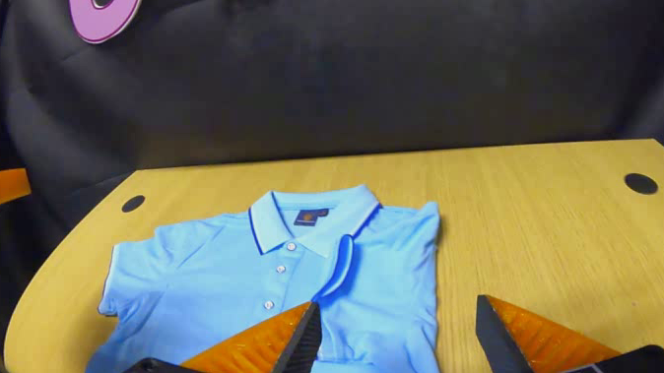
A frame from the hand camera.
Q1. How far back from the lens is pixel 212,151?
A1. 21.7 in

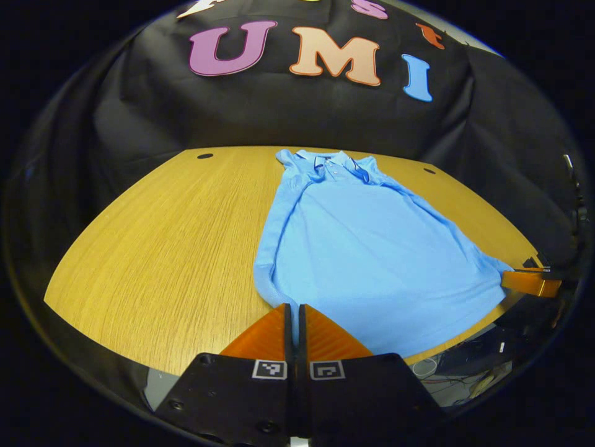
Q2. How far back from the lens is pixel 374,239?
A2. 10.5 in

